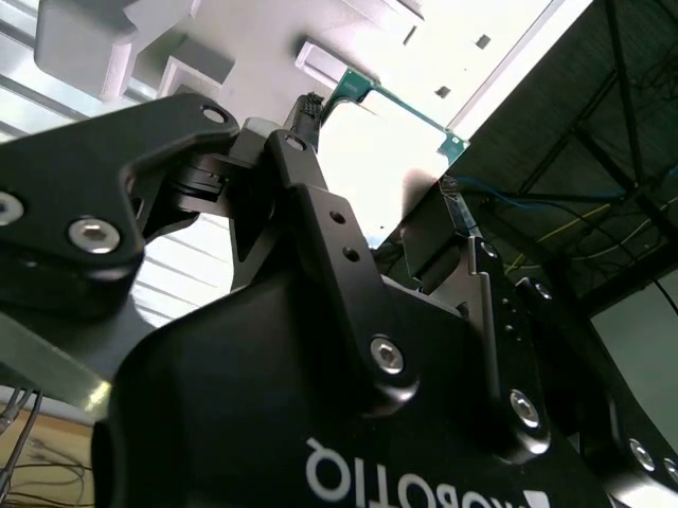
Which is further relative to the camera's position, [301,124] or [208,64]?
[208,64]

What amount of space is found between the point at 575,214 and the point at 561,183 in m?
0.122

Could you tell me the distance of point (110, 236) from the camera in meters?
0.064

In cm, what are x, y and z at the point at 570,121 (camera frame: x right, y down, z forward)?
(64.7, -36.4, 115.1)

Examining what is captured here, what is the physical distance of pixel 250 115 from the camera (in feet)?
1.014

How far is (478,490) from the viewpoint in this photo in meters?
0.068

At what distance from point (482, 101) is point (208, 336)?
0.294 meters

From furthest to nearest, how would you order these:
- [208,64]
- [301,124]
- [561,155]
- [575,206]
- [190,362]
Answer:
[575,206] → [561,155] → [208,64] → [301,124] → [190,362]

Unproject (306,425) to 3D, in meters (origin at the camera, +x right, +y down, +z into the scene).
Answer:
(-0.004, 0.026, 0.062)

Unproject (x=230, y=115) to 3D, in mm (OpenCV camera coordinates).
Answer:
(-28, -36, 111)

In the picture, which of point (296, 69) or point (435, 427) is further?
point (296, 69)

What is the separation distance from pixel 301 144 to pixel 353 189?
0.041 meters

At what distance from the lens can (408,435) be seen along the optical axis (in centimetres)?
6.9

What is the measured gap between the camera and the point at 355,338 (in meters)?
0.069

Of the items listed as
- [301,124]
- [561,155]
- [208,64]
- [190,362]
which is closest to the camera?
[190,362]

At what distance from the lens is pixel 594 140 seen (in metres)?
1.188

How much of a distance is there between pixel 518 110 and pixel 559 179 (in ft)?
0.956

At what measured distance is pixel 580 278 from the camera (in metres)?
1.556

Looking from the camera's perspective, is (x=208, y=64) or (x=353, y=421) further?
(x=208, y=64)

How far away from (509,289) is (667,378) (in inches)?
49.83

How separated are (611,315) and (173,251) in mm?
1262

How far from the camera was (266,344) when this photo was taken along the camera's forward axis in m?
0.070

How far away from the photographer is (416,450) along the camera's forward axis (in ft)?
0.223
